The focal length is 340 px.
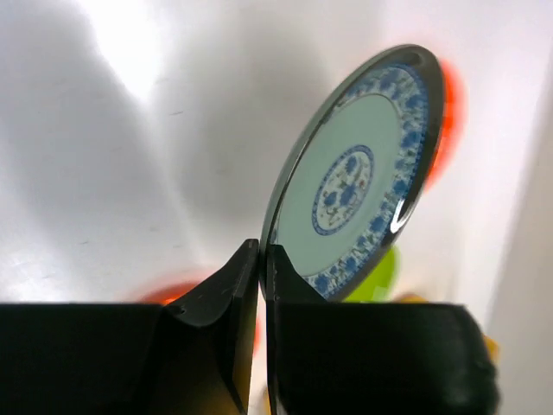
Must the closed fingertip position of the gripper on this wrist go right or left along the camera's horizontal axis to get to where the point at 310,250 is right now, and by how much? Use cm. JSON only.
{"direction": "right", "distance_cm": 2.4}

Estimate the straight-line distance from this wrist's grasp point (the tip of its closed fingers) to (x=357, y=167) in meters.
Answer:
0.07

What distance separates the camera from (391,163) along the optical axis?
0.20 metres

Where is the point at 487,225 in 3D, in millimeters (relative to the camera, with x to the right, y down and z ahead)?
(350, 24, 558)

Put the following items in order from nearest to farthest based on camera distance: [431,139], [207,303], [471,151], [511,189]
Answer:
[207,303], [431,139], [471,151], [511,189]

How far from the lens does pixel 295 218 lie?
0.16 m

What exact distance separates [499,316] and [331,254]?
2.206 ft

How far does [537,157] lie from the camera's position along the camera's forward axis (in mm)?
499

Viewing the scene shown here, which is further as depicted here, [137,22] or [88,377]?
[137,22]

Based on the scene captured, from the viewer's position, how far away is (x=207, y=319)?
0.214 ft

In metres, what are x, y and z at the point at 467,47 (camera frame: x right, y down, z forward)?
(0.208, -0.177, 0.366)

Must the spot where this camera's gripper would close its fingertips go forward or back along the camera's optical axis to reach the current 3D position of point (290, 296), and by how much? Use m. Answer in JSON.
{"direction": "back", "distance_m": 0.065}

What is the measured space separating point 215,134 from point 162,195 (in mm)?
63

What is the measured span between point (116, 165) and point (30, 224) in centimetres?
6.7

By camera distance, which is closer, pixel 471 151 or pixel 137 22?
pixel 137 22

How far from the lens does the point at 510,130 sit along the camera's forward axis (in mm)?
474

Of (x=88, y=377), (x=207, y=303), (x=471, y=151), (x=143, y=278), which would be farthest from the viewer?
(x=471, y=151)

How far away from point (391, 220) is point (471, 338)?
0.616 feet

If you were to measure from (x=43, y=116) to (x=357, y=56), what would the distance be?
0.25m

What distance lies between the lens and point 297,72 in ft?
0.91

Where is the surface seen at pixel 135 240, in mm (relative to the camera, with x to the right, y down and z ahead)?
(-111, 24, 266)

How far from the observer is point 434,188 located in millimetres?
440

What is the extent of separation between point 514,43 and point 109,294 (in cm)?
51.6

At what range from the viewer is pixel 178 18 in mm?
219

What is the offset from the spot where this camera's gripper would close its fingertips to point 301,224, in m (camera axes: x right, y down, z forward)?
(0.018, -0.010, 0.017)

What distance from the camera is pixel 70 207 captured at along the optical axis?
9.16 inches
